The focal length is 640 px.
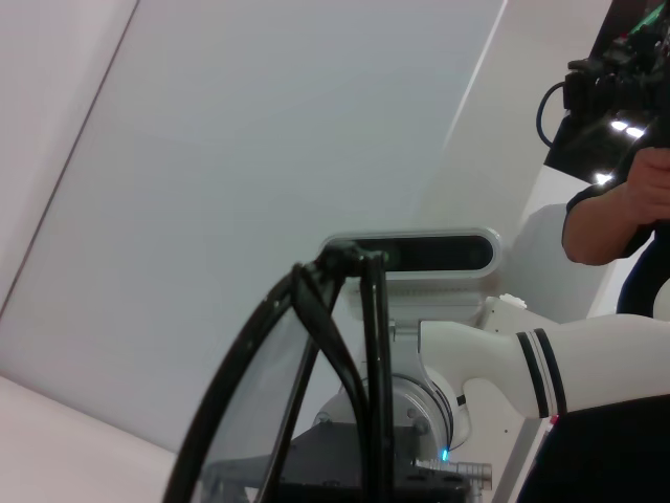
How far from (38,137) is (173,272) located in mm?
199

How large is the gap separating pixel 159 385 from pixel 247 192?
0.241 meters

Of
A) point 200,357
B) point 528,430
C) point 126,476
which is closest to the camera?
point 126,476

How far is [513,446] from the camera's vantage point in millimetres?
1716

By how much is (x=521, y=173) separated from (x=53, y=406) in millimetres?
1367

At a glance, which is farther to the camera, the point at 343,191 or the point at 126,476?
the point at 343,191

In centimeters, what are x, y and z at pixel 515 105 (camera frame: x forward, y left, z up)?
(173.3, -50.6, 40.3)

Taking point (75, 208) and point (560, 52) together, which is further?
point (560, 52)

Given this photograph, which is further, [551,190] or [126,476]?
[551,190]

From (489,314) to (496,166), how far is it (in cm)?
40.7

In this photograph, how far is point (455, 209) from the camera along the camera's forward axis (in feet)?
5.647

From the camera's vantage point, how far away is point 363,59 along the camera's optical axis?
2.414 ft

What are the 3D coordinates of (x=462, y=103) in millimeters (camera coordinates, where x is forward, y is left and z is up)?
(738, -155, 174)

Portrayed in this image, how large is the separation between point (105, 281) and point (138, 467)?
0.217 meters

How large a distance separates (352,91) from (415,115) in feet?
0.253

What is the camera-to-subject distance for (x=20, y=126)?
2.061ft

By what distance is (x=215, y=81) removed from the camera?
0.743 m

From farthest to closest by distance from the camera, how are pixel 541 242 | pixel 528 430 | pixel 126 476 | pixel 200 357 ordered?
pixel 541 242
pixel 528 430
pixel 200 357
pixel 126 476

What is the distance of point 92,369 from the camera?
73.1 centimetres

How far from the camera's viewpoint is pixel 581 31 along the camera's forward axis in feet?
5.690

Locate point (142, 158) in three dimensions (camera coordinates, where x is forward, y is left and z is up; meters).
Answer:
(0.743, 0.215, 0.111)

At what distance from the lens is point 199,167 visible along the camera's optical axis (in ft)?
2.422

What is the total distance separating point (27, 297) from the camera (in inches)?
29.13
